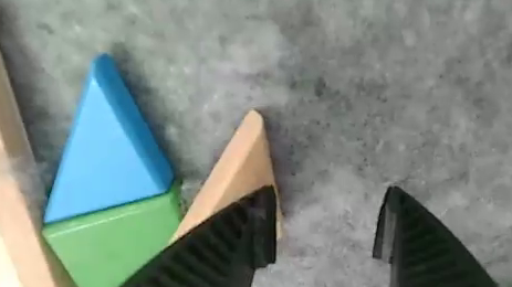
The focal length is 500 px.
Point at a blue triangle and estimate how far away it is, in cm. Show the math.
Position in the image: (114, 161)
Edge pixels: (69, 136), (172, 169)
Size in pixels = sqrt((172 - 69)^2 + (169 - 136)^2) = 108 px
True size: about 2.4 cm
Distance from the camera = focal length * true size / size in pixels = 500 * 2.4 / 108 = 11.1 cm
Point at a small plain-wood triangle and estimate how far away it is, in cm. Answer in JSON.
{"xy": [241, 171], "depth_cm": 11.1}
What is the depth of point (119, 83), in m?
0.111
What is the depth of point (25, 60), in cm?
11.2
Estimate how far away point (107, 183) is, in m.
0.117
